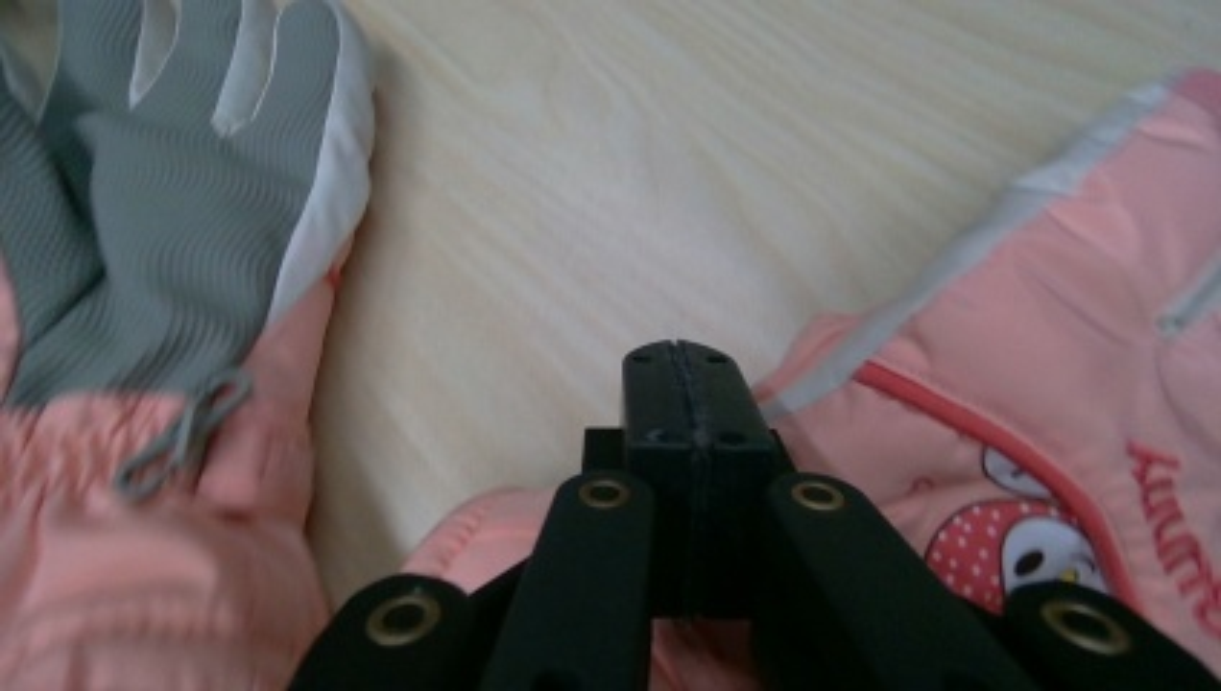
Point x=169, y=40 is 27 mm above the table.
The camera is 142 mm above the table.
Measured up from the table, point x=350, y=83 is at 23 mm.
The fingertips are 34 mm off the table.
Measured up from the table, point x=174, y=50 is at 27 mm.
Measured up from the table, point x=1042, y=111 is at 0 mm.
